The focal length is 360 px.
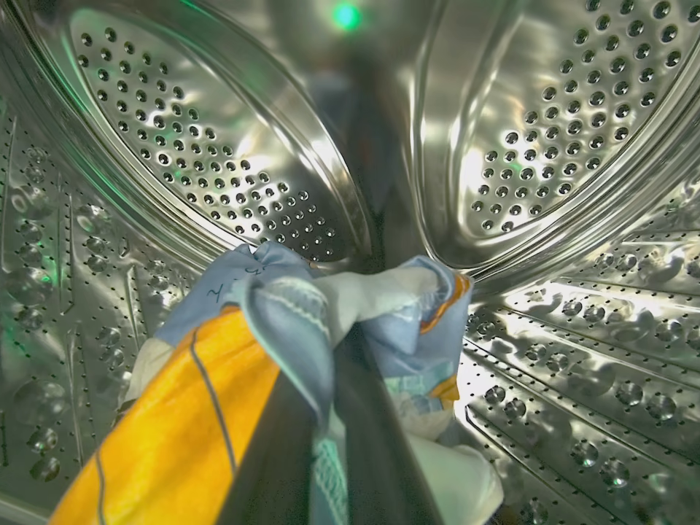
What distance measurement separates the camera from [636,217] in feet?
0.75

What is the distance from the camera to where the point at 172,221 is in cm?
29.8

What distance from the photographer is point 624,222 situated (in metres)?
0.23

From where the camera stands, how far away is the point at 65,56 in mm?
223

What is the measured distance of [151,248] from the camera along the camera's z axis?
0.29 metres

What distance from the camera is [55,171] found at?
0.824 ft

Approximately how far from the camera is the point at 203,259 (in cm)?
30.5

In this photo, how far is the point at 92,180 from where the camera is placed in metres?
0.27
